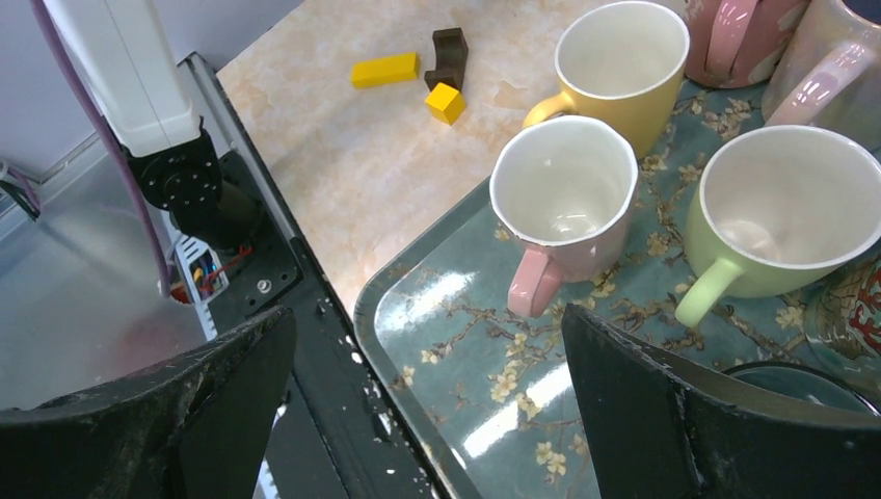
The gripper's remaining advance to be level with the tray at (x=469, y=361) is 0.082 meters.
In this image, the tray at (x=469, y=361) sits on the gripper's right.
The left-right offset of the yellow mug at (x=622, y=47) with respect to the end effector is 0.136 meters right.
The distance separating the pink mug at (x=742, y=30) from the fingertips is 0.263 meters.
